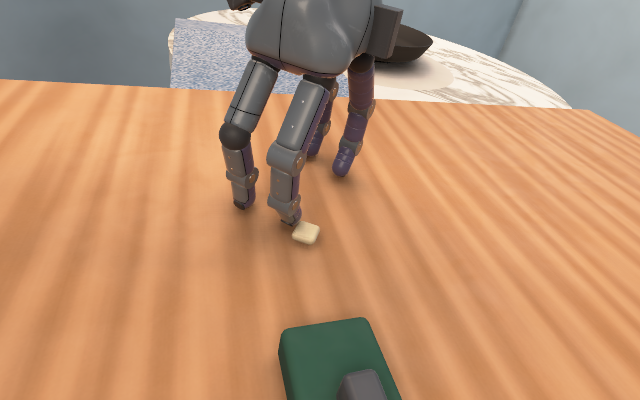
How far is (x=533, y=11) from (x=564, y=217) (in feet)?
5.722

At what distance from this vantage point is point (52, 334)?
0.682ft

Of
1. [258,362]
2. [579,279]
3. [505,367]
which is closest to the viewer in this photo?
[258,362]

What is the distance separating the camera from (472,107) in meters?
0.637

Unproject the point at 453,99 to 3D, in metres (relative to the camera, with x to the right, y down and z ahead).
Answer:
(0.250, -0.188, 0.685)

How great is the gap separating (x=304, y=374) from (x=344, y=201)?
192 millimetres

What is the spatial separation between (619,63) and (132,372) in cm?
180.0

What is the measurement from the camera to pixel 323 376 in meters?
0.188

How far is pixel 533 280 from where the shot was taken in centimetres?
31.1

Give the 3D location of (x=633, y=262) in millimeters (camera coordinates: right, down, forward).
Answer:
(305, 61, 355)

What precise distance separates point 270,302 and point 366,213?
137mm

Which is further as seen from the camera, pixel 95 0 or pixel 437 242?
pixel 95 0

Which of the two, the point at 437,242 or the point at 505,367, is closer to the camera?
the point at 505,367

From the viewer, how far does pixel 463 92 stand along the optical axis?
2.394ft

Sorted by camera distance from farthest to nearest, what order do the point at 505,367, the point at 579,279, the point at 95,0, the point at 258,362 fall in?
the point at 95,0
the point at 579,279
the point at 505,367
the point at 258,362

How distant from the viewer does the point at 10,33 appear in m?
1.296

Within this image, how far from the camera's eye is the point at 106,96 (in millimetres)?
445

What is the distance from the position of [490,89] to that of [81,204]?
0.774 metres

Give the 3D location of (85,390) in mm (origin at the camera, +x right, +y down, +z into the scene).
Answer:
(-121, 98, 188)

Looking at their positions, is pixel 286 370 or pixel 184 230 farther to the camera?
pixel 184 230

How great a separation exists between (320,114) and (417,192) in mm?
180

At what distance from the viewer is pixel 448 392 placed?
22.0 cm

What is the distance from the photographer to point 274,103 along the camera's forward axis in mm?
511
